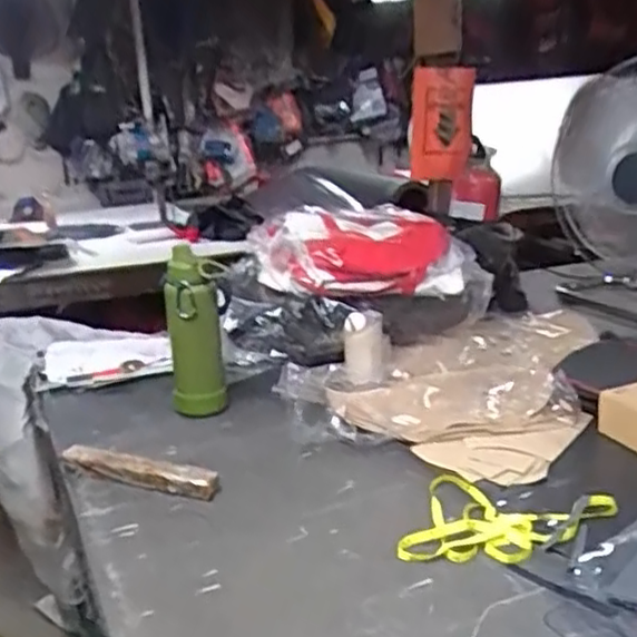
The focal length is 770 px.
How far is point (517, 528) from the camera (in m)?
0.977
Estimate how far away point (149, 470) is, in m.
1.113
